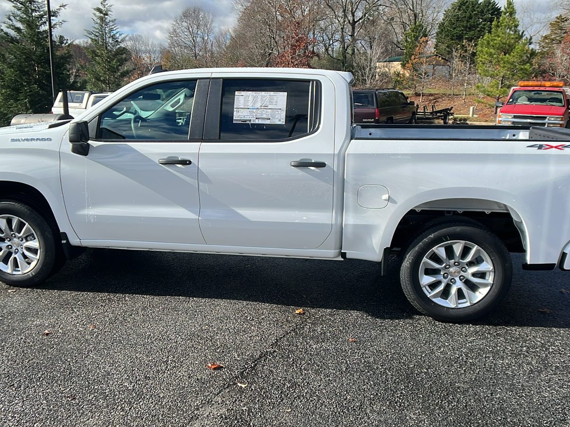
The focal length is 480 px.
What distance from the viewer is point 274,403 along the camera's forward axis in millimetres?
2828

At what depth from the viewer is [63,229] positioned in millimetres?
4252

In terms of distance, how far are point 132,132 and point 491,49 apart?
2790 centimetres

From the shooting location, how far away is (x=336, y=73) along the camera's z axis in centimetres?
402

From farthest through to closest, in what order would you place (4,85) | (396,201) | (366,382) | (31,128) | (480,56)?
(480,56), (4,85), (31,128), (396,201), (366,382)

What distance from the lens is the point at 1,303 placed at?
163 inches

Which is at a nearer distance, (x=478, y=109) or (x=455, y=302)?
(x=455, y=302)

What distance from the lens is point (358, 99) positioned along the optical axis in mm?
16711

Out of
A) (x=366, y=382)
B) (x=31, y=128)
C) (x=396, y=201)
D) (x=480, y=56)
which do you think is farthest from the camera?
(x=480, y=56)

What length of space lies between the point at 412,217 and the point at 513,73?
26220 mm

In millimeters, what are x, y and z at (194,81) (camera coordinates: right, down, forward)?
(-769, -1125, 4064)

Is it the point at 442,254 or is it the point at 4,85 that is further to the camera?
the point at 4,85

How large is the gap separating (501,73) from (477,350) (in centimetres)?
2677

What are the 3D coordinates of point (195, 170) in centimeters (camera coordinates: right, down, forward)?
(-73, -36, 391)

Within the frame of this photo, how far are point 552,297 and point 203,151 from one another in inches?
135

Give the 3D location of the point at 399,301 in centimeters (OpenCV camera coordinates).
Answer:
(102, 79, 429)

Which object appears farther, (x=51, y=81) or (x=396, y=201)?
(x=51, y=81)

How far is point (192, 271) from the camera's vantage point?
4.98 meters

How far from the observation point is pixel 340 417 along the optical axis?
2.70 metres

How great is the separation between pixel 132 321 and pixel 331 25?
40.1 metres

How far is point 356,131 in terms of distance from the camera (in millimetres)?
4459

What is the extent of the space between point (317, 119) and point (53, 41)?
25214mm

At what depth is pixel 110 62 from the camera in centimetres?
3068
